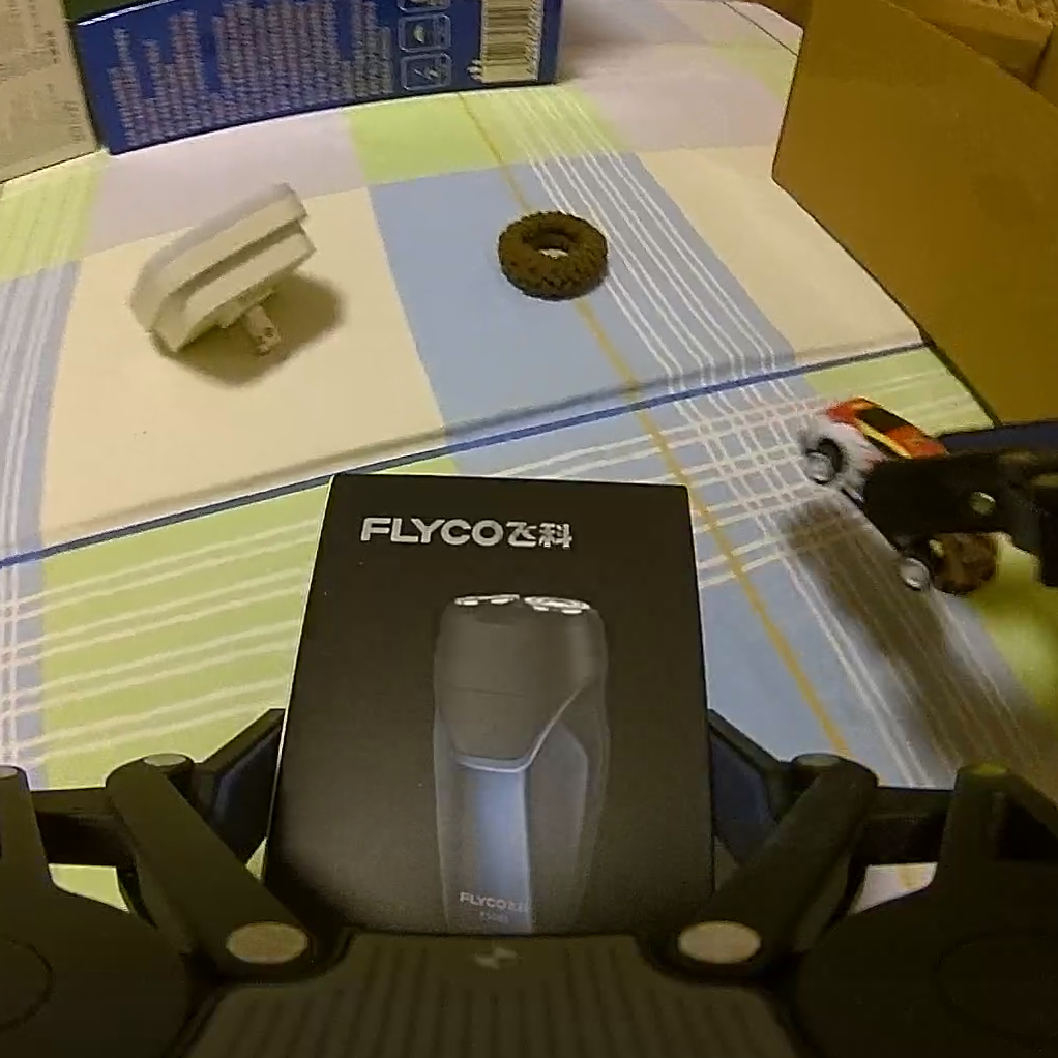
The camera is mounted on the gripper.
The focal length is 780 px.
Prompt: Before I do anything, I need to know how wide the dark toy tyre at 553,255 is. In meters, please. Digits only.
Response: 0.044

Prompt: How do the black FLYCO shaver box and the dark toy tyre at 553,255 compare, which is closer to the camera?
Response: black FLYCO shaver box

